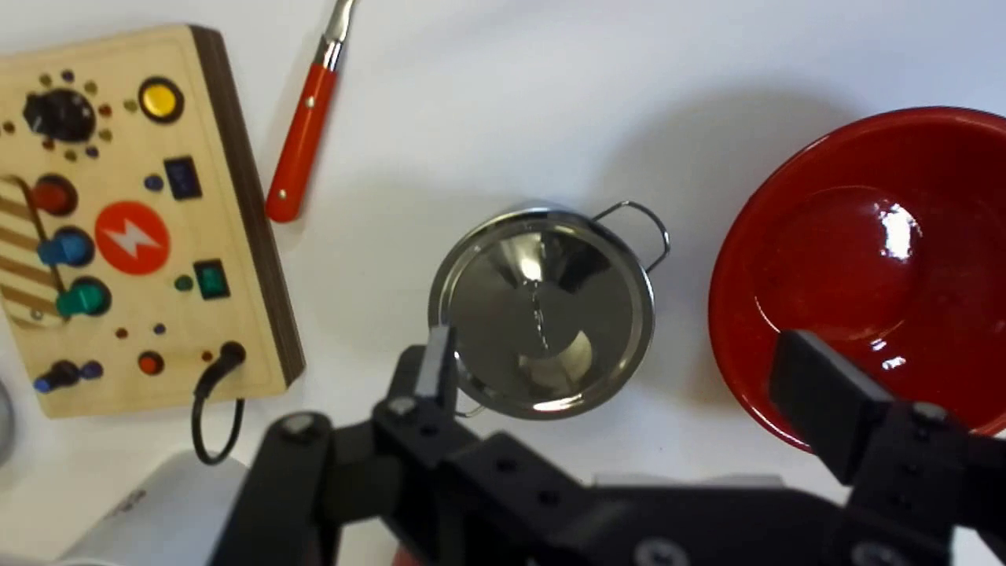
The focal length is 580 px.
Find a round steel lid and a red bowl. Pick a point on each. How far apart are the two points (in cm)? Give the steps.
Round steel lid: at (543, 293), depth ≈ 25.5 cm
Red bowl: at (860, 260), depth ≈ 30.3 cm
Difference in the image plane ≈ 17.1 cm
Depth difference = 30.3 - 25.5 = 4.8 cm
Straight-line distance = √(difference in the image plane² + depth difference²) = √(17.1² + 4.8²) = 17.8 cm
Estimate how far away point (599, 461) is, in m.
0.349
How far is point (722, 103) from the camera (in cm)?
29.0
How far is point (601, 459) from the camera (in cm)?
34.8
